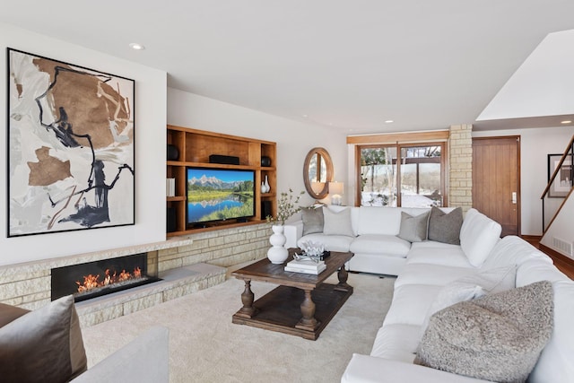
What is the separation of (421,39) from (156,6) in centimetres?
206

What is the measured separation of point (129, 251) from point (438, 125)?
20.1ft

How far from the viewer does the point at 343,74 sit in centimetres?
366

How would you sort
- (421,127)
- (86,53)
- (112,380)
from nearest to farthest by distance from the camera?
(112,380) < (86,53) < (421,127)

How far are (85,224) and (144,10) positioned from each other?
6.15ft

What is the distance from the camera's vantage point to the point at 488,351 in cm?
104

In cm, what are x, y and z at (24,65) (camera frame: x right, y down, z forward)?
(-204, -98, 258)

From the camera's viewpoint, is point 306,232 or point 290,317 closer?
point 290,317

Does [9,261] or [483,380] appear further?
[9,261]

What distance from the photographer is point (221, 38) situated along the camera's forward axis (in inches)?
108

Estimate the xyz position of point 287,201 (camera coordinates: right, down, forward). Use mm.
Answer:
(8, 181, 6086)

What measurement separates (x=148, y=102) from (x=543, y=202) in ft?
24.5

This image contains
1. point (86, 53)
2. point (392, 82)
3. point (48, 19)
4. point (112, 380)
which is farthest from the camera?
point (392, 82)

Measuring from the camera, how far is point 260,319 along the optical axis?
2.81 metres

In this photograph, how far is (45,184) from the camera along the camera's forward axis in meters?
2.71

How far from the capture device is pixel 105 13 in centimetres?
235

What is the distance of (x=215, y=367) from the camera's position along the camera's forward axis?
2189 millimetres

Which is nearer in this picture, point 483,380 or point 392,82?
point 483,380

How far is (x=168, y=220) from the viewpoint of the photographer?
3.92 m

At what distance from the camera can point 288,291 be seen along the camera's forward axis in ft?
11.4

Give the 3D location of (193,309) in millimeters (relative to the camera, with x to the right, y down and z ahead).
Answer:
(-902, 1131, 3195)

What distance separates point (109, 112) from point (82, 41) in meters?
0.62

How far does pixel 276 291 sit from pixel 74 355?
2513 mm
